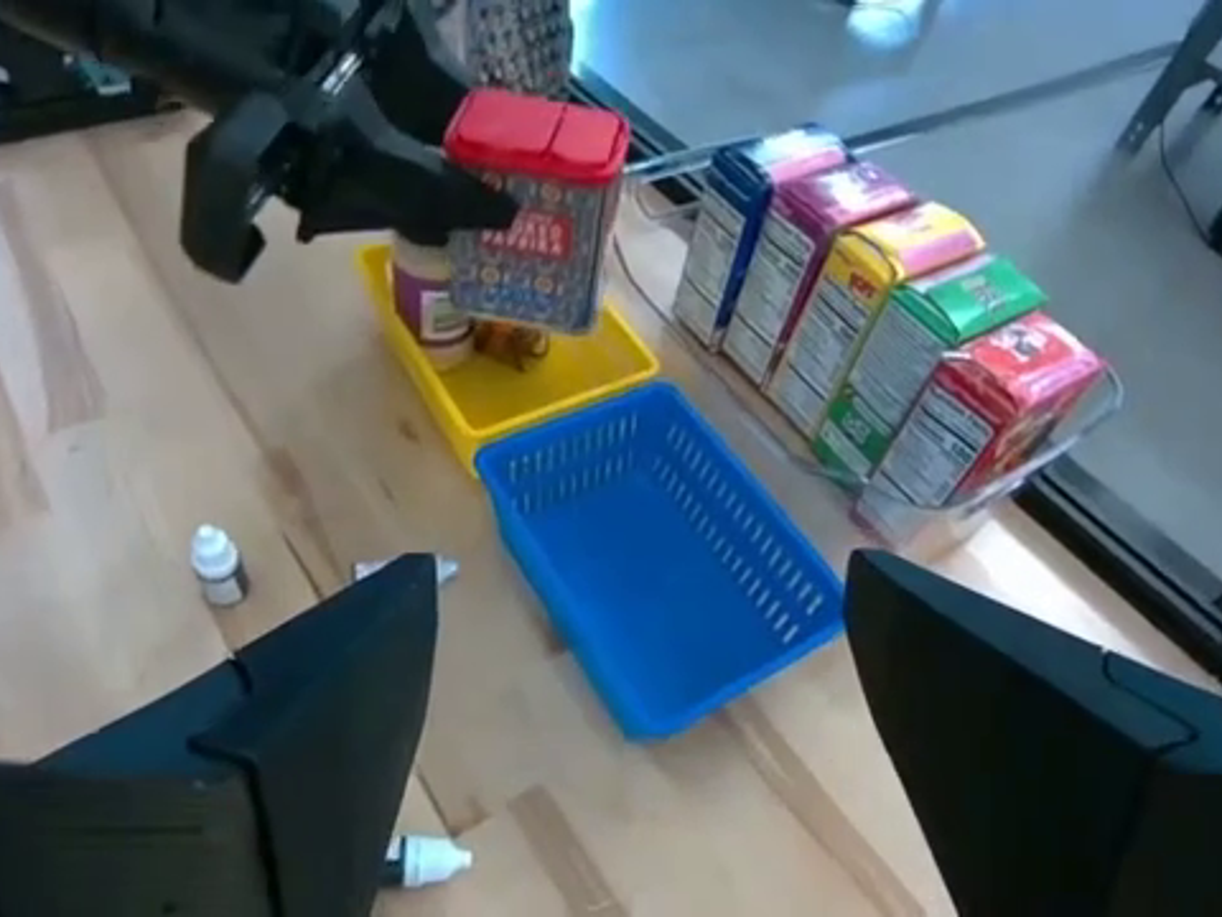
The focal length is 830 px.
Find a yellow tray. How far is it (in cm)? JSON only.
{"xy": [490, 398], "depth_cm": 47.1}
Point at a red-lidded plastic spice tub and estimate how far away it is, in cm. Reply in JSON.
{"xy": [546, 149], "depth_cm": 30.0}
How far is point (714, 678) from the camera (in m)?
0.38
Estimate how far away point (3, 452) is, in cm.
41.2
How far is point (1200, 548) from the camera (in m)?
1.66
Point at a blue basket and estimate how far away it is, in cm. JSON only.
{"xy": [686, 587], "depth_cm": 41.0}
